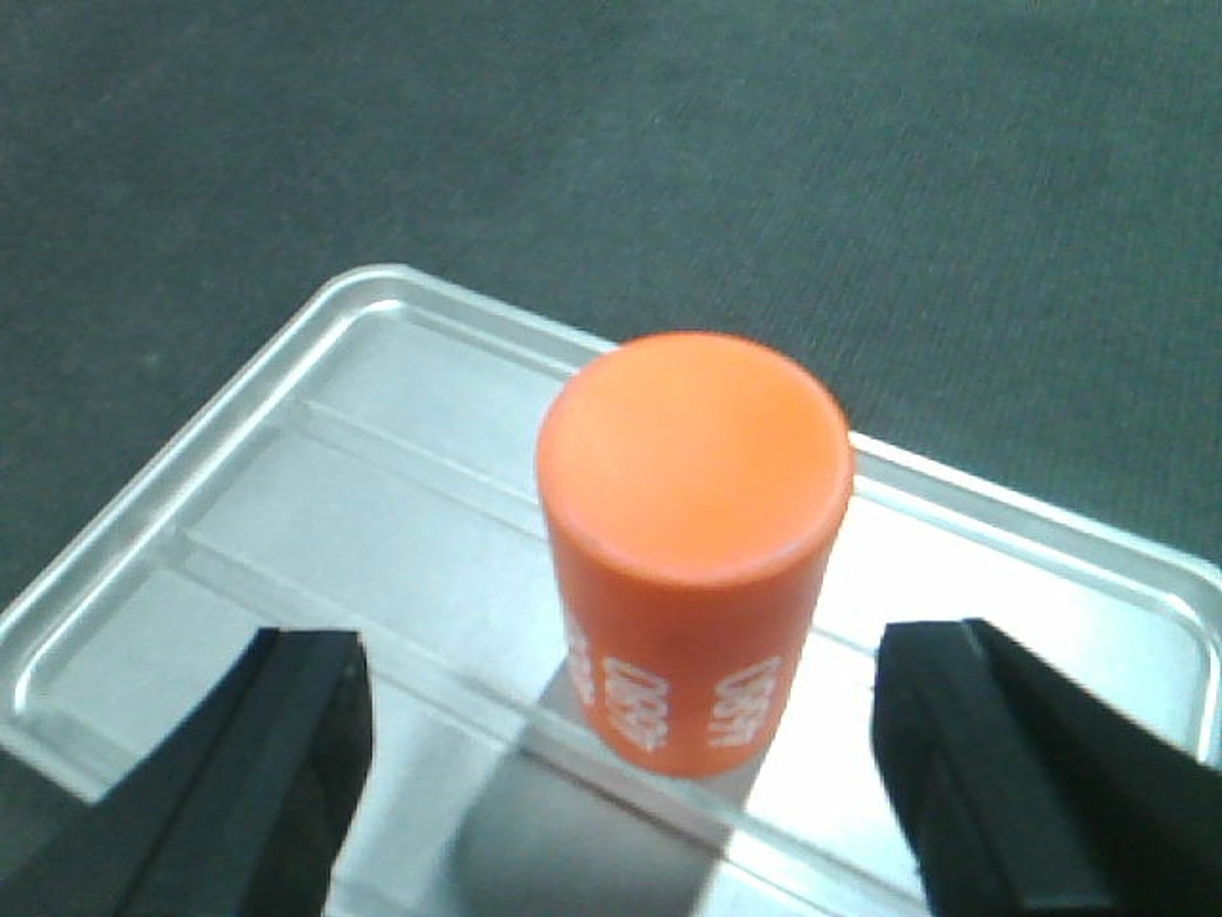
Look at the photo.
[INFO] the small bright orange capacitor cylinder breadth: 4 cm
[INFO] the small bright orange capacitor cylinder distance from viewpoint: 14 cm
